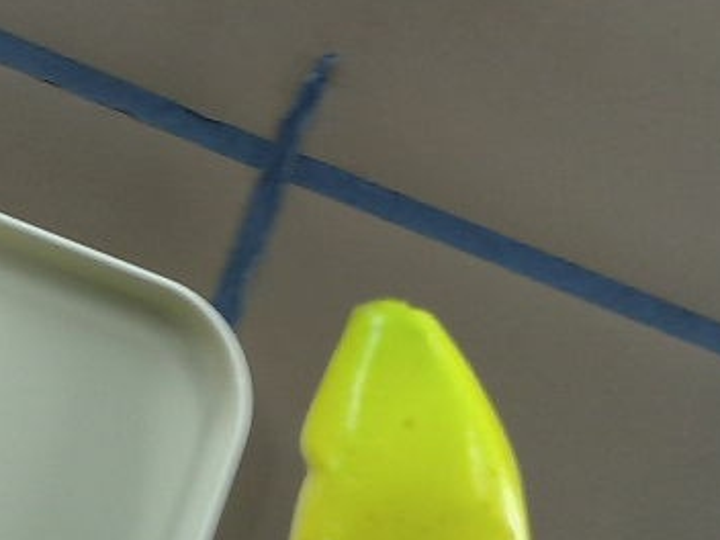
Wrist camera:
What's the depth to the point at [465, 266]?
Options: 15.5 cm | 29.5 cm
29.5 cm
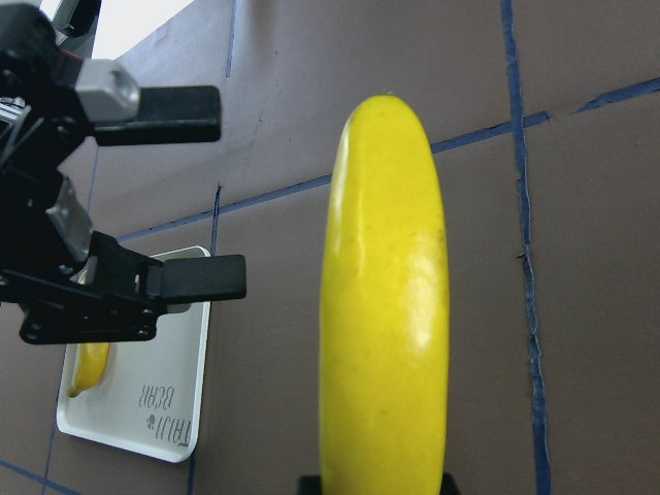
What's the depth to the point at [314, 205]?
Options: 52.4 cm | 417.3 cm | 209.0 cm | 104.7 cm
52.4 cm
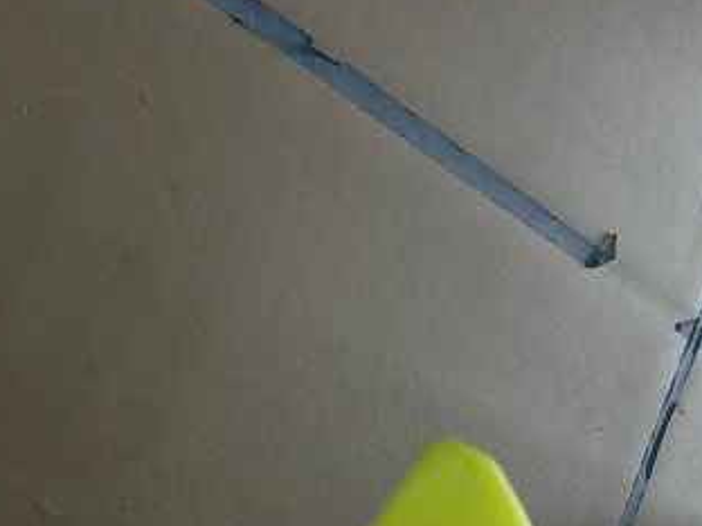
What's the depth to the point at [563, 374]?
Options: 94.7 cm | 21.3 cm | 44.9 cm
44.9 cm
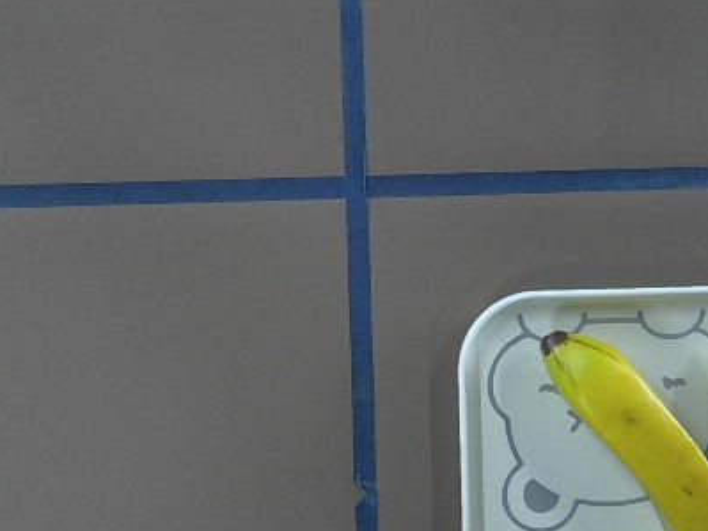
What's the depth to the point at [653, 16]?
Options: 60.0 cm | 36.3 cm
36.3 cm
